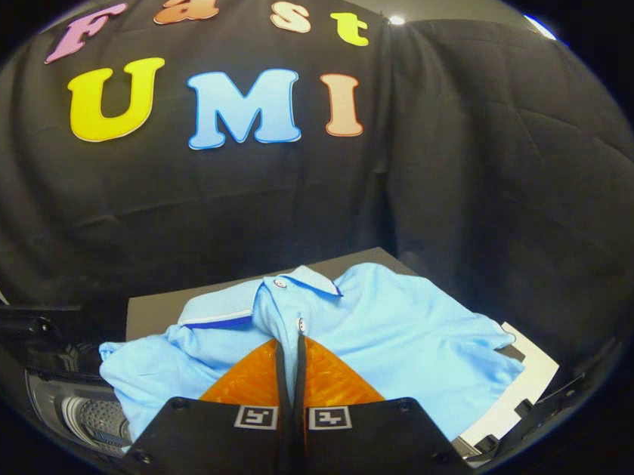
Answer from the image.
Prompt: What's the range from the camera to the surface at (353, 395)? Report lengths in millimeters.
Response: 79 millimeters.

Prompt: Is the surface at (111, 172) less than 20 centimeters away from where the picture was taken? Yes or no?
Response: No.

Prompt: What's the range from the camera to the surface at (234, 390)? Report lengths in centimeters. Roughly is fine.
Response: 8 centimeters.

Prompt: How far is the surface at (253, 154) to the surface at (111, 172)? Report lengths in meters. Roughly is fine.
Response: 0.46 meters.

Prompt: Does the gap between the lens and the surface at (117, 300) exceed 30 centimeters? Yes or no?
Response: Yes.

